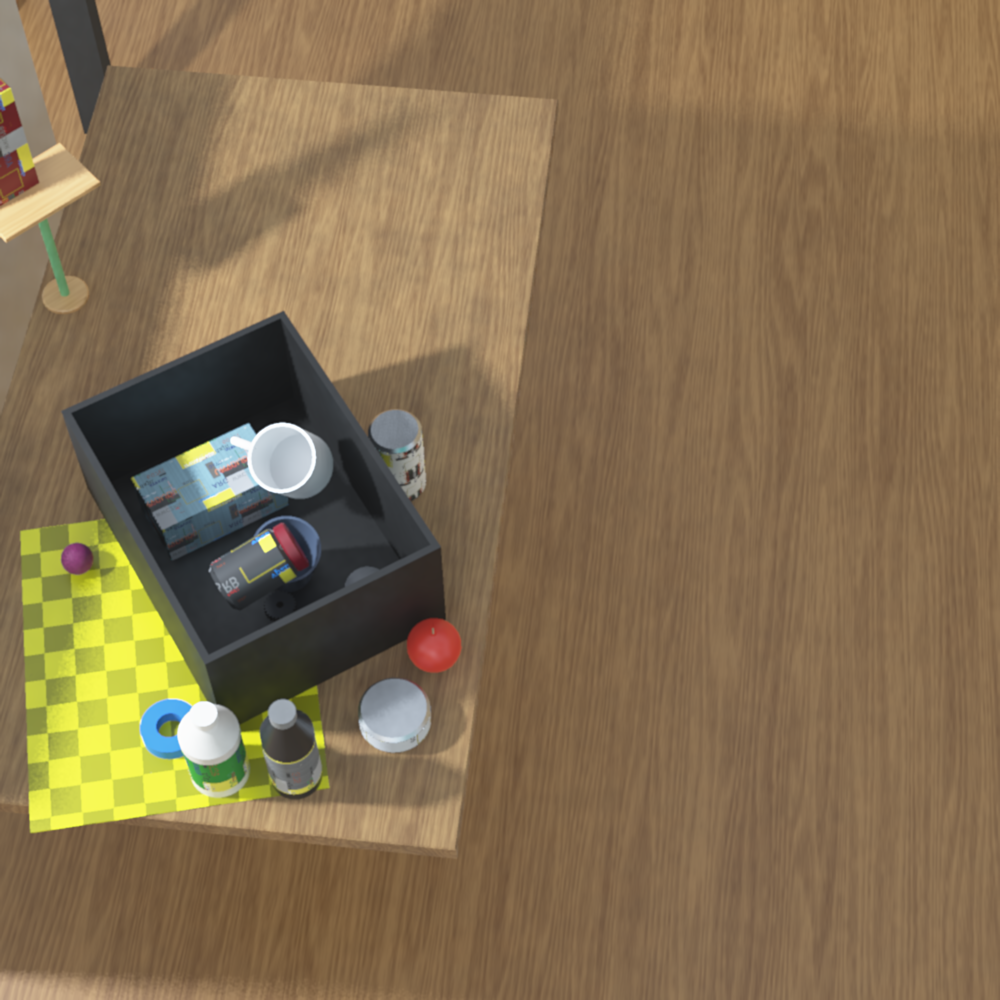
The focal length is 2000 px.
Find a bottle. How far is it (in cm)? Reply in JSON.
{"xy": [291, 751], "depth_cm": 220.8}
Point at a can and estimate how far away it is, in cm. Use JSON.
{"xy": [394, 714], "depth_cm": 232.7}
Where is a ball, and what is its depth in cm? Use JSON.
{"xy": [77, 558], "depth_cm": 244.3}
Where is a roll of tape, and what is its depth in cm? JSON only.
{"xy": [156, 721], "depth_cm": 234.1}
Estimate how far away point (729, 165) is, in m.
3.629
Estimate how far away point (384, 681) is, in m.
2.351
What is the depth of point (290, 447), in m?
2.453
